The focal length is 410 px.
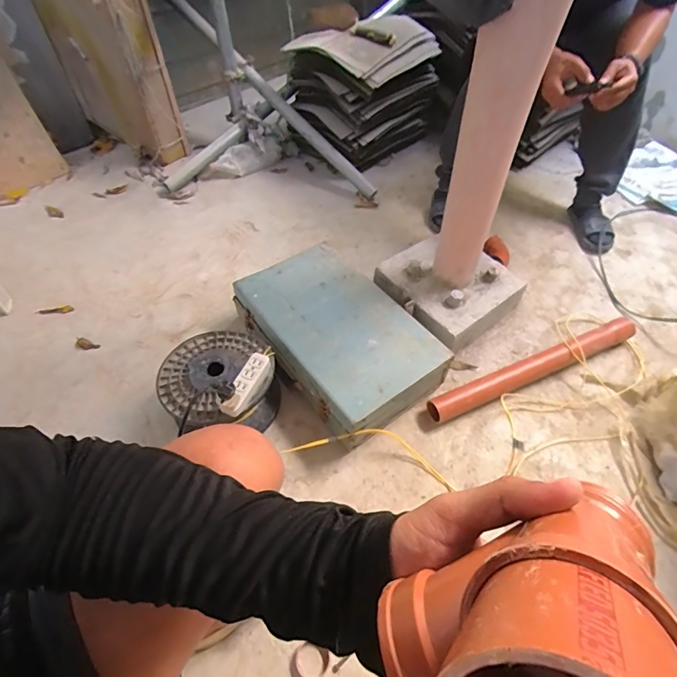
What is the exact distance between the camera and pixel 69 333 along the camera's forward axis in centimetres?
107.8

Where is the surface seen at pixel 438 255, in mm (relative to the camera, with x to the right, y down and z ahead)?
(256, -211, 1043)

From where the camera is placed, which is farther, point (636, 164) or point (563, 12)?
point (636, 164)

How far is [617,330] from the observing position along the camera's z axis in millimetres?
1064

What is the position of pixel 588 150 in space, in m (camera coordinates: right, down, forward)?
(0.773, -0.582, 1.258)

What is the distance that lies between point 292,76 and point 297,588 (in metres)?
1.612

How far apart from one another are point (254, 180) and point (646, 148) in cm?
163.1

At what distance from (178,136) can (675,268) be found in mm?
1753

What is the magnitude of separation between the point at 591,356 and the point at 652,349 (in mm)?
215

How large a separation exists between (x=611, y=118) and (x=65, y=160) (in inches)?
72.92

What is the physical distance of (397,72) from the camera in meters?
1.327

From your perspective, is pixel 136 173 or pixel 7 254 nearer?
pixel 7 254

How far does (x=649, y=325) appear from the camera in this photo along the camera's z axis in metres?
1.149

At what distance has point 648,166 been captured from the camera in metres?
1.607

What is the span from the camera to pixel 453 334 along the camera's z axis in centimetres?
100.7

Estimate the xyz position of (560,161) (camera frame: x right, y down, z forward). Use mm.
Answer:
(888, -709, 1630)

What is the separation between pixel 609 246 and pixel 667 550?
0.908 meters

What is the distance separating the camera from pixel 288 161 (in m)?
1.575

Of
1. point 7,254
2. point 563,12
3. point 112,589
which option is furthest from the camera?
point 7,254

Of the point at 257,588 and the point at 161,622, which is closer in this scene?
the point at 257,588

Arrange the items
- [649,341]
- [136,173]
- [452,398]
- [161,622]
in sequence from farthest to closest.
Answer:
[136,173] > [649,341] > [452,398] > [161,622]

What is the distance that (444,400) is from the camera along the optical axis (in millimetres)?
945

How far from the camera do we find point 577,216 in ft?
4.552
